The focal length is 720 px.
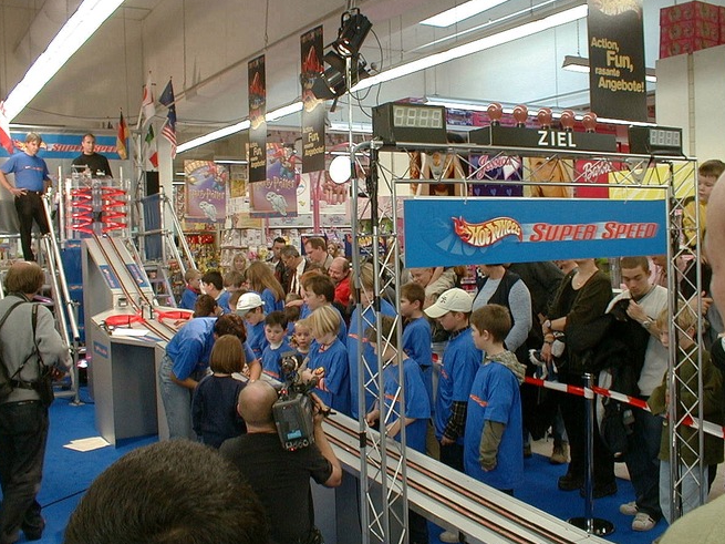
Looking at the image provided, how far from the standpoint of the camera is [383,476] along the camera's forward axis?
3.72 metres

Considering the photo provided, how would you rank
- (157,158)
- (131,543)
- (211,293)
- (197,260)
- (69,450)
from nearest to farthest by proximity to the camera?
1. (131,543)
2. (69,450)
3. (211,293)
4. (157,158)
5. (197,260)

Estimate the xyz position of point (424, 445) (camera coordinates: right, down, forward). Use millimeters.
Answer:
(399, 1120, 4658)

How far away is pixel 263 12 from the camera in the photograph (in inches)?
450

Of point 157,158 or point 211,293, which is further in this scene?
point 157,158

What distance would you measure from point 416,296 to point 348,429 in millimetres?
1200

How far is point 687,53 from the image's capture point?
7595 mm

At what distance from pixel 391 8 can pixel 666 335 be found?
5692 mm

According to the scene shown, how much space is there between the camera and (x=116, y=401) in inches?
285

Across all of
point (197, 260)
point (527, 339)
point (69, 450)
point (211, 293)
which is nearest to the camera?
point (527, 339)

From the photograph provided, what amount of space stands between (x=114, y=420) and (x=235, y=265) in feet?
12.8

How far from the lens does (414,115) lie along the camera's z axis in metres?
3.83

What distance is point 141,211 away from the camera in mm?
13286

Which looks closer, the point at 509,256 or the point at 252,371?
the point at 509,256

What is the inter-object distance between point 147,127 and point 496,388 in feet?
37.3

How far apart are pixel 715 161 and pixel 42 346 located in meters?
4.89

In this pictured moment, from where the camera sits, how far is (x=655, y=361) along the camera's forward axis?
4951mm

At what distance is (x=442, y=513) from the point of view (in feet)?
11.3

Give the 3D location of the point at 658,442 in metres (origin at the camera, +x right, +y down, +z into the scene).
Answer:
(2.05, 1.18, 5.01)

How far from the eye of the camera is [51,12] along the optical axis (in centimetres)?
1146

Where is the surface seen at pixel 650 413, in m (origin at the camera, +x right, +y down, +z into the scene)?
(1.99, 0.98, 5.00)

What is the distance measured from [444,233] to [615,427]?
86.2 inches

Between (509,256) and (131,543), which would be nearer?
(131,543)
